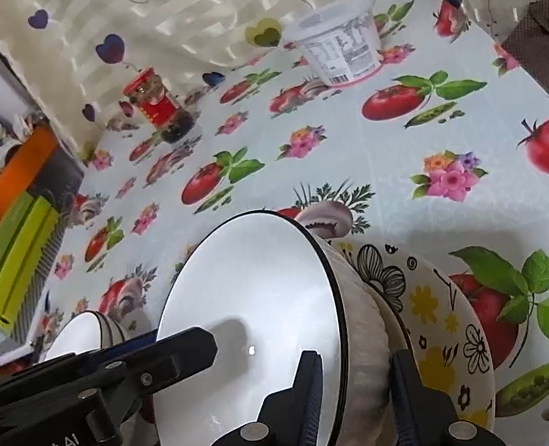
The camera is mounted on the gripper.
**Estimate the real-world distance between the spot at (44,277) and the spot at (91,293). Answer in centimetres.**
approx 29.7 cm

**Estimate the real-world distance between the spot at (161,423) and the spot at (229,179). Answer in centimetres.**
approx 30.9 cm

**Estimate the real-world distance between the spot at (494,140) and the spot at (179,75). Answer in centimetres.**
approx 63.8 cm

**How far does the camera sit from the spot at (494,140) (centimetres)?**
Approximately 24.6 cm.

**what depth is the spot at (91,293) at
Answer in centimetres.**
Approximately 46.7 cm.

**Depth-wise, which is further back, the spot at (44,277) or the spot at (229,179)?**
It would be the spot at (44,277).

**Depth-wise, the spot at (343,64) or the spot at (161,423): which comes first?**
The spot at (161,423) is the nearer one.

